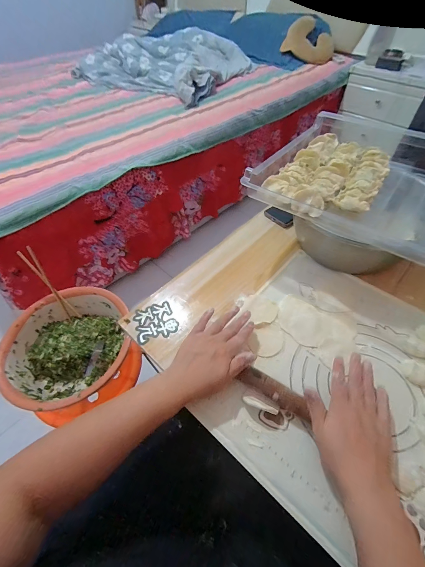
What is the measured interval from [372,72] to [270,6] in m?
0.910

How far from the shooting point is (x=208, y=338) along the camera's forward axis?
0.404m

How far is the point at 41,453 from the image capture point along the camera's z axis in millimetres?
275

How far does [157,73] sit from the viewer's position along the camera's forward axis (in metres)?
1.379

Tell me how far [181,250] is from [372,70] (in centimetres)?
155.1

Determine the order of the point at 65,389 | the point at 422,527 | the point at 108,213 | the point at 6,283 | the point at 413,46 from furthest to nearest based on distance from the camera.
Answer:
the point at 413,46, the point at 108,213, the point at 6,283, the point at 65,389, the point at 422,527

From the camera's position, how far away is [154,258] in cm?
126.7

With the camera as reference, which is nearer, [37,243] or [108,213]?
[37,243]

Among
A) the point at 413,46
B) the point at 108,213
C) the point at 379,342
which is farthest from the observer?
the point at 413,46

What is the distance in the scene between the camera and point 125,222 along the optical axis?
1048mm

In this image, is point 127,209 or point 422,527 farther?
point 127,209

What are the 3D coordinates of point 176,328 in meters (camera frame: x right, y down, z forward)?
(-0.066, 0.083, 0.479)

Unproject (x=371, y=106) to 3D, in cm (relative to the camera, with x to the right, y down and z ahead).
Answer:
(99.2, -110.5, 163.6)

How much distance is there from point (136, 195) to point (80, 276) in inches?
15.18

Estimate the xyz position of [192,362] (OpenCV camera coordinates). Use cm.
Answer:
(-2.8, 11.3, 37.5)

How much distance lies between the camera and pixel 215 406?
1.277ft

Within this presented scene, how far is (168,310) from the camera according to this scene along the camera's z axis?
1.655ft

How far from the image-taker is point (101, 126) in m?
1.154

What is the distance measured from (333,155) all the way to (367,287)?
0.293 meters

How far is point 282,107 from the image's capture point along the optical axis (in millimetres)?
1360

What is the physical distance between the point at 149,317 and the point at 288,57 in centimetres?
196.4

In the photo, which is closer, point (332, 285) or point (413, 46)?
point (332, 285)

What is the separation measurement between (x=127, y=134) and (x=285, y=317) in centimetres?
105.4
